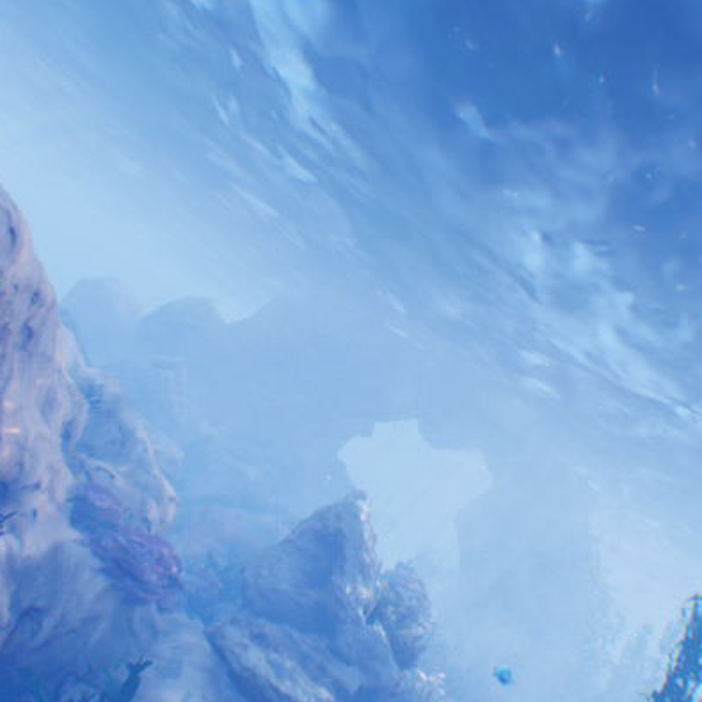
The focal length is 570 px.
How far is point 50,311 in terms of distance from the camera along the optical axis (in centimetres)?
961

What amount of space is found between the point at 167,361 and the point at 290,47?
15005 mm

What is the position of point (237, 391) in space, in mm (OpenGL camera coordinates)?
(-5965, -2212, -30350)

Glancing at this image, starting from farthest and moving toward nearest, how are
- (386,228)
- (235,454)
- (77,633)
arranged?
(235,454) > (386,228) > (77,633)

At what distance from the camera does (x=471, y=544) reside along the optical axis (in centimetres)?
3552

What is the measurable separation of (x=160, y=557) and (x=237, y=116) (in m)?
14.8

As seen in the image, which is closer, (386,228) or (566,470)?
(386,228)

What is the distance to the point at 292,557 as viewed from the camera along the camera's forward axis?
527 inches

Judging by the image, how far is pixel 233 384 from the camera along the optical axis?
30306 millimetres

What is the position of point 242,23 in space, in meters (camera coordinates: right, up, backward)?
(-2.66, 8.09, -14.48)

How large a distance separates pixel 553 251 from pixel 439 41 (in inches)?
247

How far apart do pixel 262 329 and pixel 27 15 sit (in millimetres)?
15957

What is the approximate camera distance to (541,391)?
83.7ft

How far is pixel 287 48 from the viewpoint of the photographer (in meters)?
14.3

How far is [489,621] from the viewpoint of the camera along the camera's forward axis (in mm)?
31699

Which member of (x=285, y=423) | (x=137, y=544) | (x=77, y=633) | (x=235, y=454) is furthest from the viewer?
(x=285, y=423)

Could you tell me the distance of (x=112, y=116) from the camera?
90.2 feet

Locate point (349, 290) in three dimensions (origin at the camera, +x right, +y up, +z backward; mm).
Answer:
(-39, 3084, -29581)

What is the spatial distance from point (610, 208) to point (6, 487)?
12.4 metres

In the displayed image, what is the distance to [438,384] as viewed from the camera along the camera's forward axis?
31.7 m

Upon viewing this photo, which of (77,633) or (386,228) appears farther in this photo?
(386,228)

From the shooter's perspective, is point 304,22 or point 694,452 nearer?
point 304,22

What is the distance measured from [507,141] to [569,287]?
5.41m
